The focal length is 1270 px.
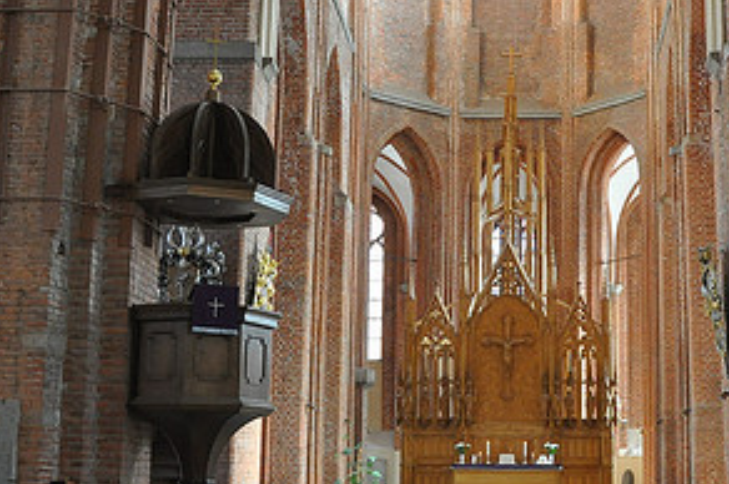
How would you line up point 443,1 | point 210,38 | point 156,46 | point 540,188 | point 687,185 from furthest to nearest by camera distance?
point 443,1 → point 540,188 → point 687,185 → point 210,38 → point 156,46

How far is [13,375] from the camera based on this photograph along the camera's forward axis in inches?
503

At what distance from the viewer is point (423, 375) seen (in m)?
27.5

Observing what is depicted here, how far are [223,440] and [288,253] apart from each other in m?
9.73

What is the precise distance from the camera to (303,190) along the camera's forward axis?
2413 cm

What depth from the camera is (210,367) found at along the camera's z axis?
13.5 m

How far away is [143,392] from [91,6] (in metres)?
4.10

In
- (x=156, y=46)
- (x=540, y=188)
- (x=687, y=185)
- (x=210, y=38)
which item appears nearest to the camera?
(x=156, y=46)

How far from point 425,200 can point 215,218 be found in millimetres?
23484

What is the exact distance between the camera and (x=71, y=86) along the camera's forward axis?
1337cm

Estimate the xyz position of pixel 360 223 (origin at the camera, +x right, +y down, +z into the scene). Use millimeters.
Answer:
(-71, -468, 32250)

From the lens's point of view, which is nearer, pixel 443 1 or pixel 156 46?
pixel 156 46

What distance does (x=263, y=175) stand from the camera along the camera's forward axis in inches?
590

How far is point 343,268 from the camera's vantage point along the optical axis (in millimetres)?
28069

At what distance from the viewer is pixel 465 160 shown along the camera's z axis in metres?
37.3

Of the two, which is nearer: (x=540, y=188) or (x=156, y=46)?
(x=156, y=46)

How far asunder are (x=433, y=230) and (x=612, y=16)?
26.6ft

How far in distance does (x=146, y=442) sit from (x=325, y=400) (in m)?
12.4

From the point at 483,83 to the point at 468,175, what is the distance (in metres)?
2.91

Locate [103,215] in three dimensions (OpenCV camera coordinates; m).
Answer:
(-2.67, -0.26, 13.48)

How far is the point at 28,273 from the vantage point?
511 inches

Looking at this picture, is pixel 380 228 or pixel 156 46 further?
pixel 380 228

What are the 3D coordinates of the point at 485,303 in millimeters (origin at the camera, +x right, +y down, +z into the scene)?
(2669, 1346, 27767)
